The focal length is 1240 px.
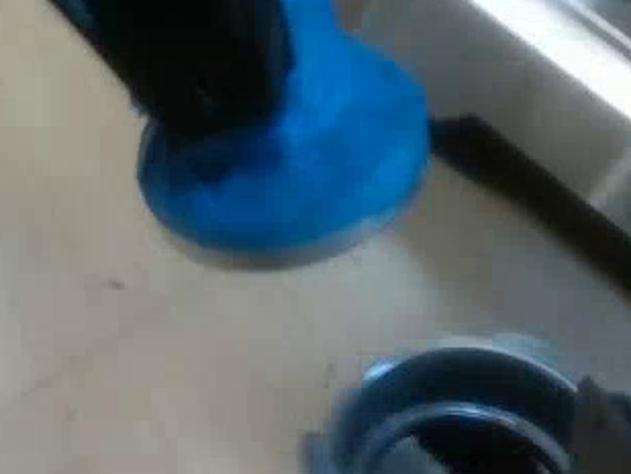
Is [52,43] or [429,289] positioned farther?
[52,43]

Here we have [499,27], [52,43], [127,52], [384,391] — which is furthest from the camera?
[52,43]

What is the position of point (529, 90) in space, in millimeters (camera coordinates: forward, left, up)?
(314, -53, 36)

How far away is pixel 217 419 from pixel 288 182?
11.3 centimetres

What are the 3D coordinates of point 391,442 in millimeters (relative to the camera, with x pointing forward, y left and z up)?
(277, -17, -45)

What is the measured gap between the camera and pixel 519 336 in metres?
0.32

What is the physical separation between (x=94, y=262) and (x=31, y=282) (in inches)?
0.68

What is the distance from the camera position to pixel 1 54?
369mm

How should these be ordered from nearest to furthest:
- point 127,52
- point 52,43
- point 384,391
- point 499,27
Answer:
point 127,52 < point 384,391 < point 499,27 < point 52,43

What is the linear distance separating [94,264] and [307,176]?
0.14 m

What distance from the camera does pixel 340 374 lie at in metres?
0.31

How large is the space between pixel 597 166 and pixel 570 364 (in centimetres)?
4.9

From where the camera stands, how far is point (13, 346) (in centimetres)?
30.4

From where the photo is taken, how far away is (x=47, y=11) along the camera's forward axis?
0.38 m

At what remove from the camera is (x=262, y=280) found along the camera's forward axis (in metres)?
0.32

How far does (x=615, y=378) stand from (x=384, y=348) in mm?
56

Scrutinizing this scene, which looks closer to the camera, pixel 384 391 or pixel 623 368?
pixel 384 391

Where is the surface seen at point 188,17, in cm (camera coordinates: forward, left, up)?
(17.6, 1.8, 3.1)

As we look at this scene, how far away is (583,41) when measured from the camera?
309 millimetres

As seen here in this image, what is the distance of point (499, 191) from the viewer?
350 millimetres

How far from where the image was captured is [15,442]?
287mm

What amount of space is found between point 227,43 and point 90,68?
0.20 meters

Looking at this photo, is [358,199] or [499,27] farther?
[499,27]
